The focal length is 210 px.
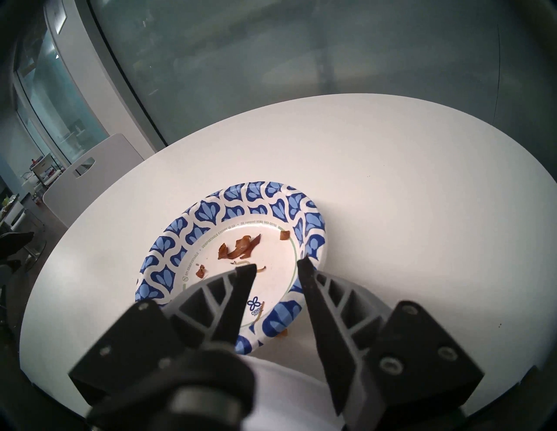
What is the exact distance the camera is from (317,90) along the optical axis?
0.591 metres

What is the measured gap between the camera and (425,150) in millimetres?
255

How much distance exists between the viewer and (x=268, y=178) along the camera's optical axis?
0.316m

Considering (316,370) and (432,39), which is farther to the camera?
(432,39)

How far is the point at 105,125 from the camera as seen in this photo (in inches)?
46.19

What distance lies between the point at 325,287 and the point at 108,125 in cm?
158.7

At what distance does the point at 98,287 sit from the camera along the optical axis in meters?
0.258

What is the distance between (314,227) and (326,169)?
0.146 metres

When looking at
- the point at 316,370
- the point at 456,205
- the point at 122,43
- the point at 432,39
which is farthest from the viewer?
the point at 122,43

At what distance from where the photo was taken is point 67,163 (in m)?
2.885

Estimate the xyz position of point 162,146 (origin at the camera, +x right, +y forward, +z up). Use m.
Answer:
(-0.620, 1.111, 0.349)

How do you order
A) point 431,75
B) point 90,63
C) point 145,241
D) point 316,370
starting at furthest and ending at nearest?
point 90,63, point 431,75, point 145,241, point 316,370

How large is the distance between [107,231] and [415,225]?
0.478m

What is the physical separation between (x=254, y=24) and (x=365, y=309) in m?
0.709

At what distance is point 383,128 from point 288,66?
0.404 meters

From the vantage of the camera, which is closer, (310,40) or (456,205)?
(456,205)

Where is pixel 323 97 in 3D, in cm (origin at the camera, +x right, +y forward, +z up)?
(11.4, 48.8, 27.1)

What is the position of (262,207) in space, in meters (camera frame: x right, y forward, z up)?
(-0.014, 0.235, 0.003)

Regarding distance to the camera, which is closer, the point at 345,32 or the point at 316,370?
the point at 316,370

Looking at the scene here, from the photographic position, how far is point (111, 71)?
80.5cm

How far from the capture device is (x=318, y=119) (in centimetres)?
40.8

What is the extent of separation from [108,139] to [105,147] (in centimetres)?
3.9

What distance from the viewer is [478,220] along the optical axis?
16.8cm
